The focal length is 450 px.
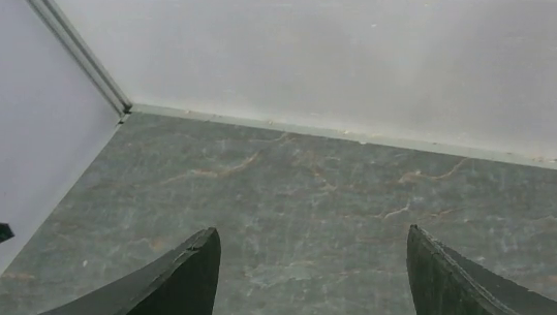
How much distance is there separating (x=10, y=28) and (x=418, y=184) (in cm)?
73.3

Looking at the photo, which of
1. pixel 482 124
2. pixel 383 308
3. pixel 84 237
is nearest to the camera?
pixel 383 308

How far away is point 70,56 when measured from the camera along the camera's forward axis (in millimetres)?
917

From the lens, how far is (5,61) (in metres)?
0.819

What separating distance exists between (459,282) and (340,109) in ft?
2.153

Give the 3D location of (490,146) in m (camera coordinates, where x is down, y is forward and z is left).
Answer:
(-0.017, 0.636, -0.313)

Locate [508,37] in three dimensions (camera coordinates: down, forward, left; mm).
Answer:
(-141, 511, -271)

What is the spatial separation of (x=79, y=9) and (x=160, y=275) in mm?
857

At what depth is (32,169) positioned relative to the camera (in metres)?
0.884

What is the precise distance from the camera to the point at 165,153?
0.854 meters

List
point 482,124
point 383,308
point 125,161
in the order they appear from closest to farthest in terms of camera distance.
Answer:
point 383,308 → point 482,124 → point 125,161

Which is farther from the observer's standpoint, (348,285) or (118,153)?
(118,153)

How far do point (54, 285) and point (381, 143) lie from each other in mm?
569

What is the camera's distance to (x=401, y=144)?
697mm

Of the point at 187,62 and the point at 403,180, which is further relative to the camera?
the point at 187,62

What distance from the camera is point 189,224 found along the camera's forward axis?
0.726 metres

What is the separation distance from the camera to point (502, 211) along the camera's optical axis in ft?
1.863

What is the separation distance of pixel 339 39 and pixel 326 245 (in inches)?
11.34

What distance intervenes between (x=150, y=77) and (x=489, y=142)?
2.091ft

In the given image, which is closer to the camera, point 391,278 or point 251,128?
point 391,278

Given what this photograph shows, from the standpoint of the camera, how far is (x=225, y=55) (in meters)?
0.760

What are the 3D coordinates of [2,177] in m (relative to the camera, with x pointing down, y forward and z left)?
(0.037, 0.839, 0.493)

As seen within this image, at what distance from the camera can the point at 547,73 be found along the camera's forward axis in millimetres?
520
